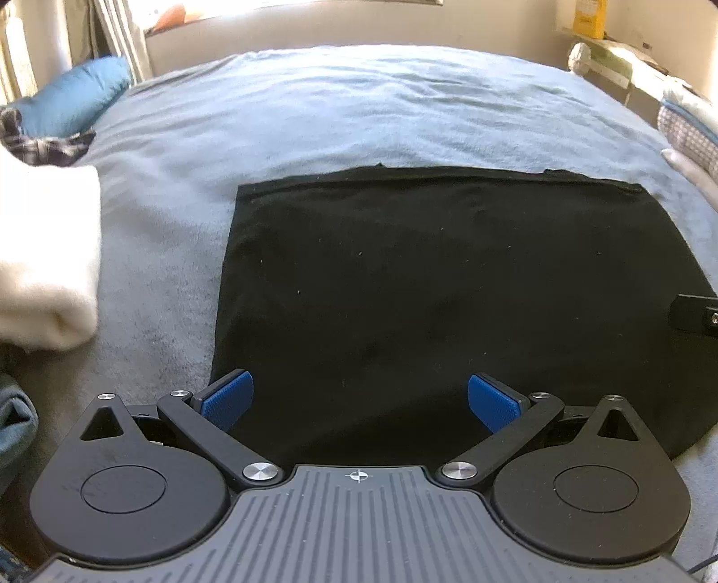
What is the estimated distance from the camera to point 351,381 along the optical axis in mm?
165

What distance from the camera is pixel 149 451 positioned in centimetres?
6.1

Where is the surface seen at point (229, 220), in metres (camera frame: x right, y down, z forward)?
(-0.104, -0.059, 0.248)

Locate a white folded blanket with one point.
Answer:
[45,260]

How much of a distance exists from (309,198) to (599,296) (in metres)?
0.23

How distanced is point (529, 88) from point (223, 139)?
57.8 cm

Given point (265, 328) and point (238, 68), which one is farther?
point (238, 68)

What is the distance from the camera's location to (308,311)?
0.624 feet

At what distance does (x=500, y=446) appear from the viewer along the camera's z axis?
0.07 metres

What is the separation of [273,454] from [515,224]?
22.9cm

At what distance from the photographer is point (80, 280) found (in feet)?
0.58

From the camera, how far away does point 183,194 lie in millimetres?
275

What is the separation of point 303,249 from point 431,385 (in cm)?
11.9

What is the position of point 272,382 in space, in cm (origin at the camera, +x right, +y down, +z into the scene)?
(-4.5, 4.4, 16.5)

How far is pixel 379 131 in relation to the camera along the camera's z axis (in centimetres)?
34.0

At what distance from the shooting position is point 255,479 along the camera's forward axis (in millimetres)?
60

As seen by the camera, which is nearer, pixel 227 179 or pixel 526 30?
pixel 227 179

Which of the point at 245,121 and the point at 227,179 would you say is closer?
the point at 227,179
